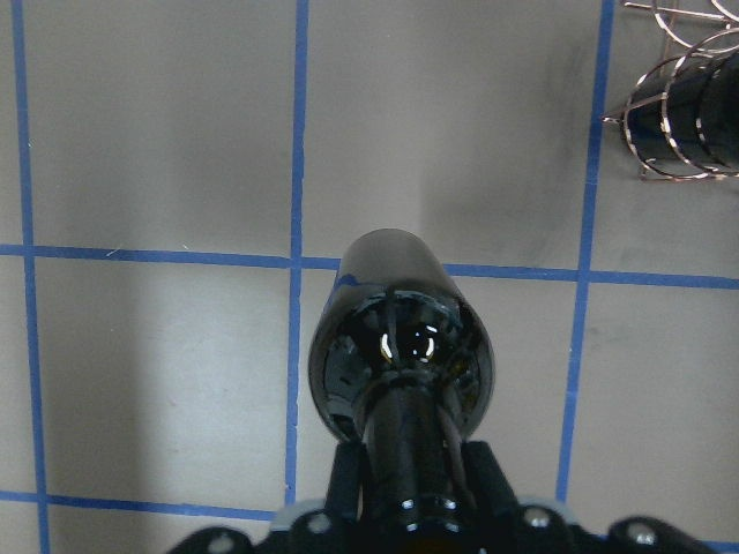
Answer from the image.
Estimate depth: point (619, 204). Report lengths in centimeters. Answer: 44.1 centimeters.
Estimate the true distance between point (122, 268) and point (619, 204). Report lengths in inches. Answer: 16.9 inches.
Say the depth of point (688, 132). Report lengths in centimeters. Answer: 31.4 centimeters.
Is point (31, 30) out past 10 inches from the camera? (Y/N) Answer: Y.
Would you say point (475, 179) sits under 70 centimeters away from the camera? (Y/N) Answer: Y.
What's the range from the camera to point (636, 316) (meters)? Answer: 0.453 meters.
